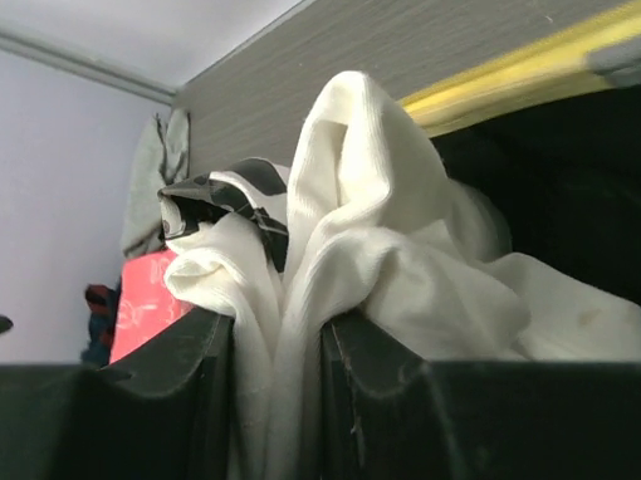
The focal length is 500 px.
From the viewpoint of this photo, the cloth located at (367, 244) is 116mm away.
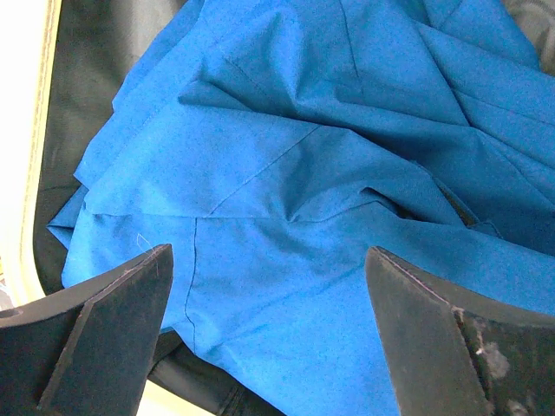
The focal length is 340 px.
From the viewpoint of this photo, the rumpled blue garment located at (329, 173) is 193mm away.
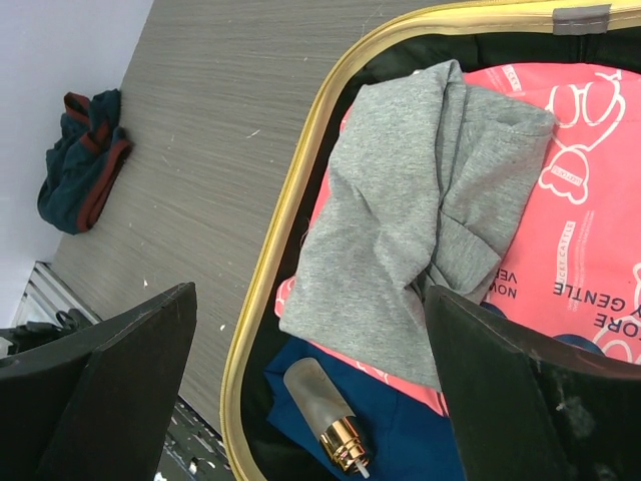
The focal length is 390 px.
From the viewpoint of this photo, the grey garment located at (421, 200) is 268mm away.
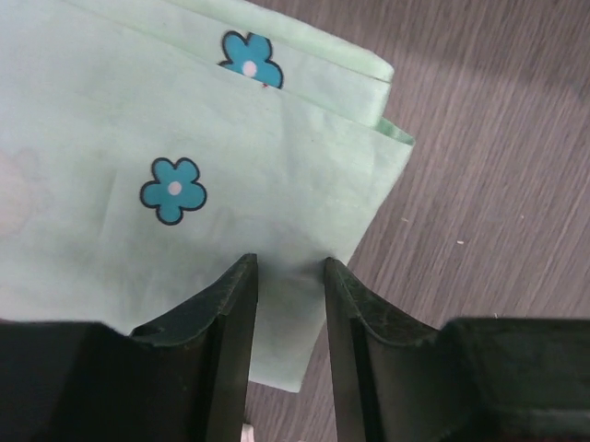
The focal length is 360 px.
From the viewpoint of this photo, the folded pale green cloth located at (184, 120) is 133mm away.
